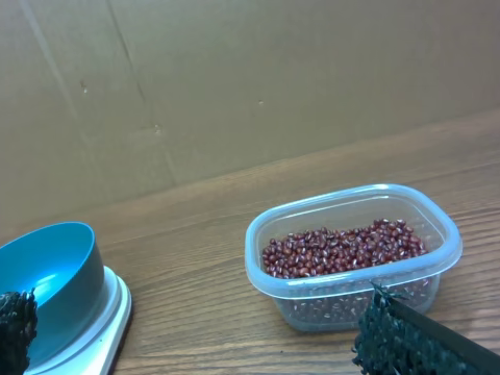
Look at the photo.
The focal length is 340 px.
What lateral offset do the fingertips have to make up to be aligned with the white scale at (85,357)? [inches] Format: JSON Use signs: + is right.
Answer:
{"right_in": -4.3}
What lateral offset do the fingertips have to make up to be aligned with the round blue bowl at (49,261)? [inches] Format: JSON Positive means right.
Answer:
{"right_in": -7.3}
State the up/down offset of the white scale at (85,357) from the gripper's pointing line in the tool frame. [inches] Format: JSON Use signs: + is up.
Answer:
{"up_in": -8.0}
